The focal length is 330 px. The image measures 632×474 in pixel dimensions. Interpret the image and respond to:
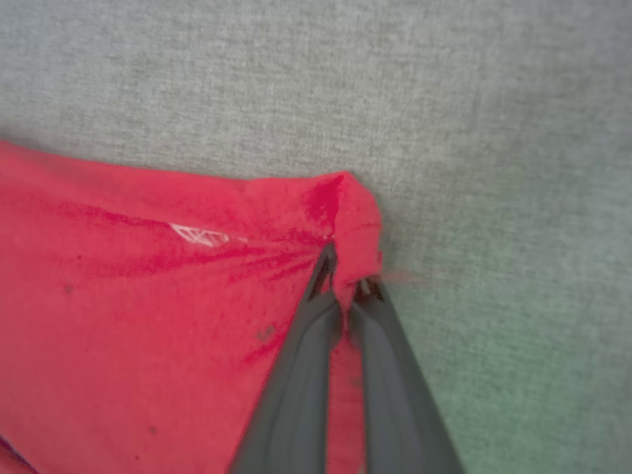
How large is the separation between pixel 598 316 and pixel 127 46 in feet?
0.543

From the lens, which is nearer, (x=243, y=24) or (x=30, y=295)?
(x=243, y=24)

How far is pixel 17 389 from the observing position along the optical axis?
14.3 centimetres

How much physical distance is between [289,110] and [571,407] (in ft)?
0.380

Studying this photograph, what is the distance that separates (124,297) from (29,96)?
0.285 feet

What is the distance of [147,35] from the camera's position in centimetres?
10.8

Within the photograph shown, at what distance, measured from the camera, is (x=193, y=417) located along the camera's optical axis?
118 mm

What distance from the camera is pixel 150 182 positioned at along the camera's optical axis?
0.112 m

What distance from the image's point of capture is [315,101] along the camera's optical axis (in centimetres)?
9.3

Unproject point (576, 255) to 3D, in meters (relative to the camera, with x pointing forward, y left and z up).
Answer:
(0.077, -0.067, -0.005)

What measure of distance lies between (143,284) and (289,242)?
2.23 inches

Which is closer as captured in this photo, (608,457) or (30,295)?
(608,457)

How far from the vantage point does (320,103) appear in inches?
3.64

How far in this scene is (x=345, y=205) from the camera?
0.090 meters

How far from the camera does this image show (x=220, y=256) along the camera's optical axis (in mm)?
108

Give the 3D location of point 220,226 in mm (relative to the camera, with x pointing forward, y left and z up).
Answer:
(106, 30, 3)

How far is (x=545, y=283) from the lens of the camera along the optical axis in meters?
0.080

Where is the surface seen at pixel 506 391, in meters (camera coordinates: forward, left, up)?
(0.086, -0.054, -0.044)

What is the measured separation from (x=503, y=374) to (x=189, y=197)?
4.28 inches

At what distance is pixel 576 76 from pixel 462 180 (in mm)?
37
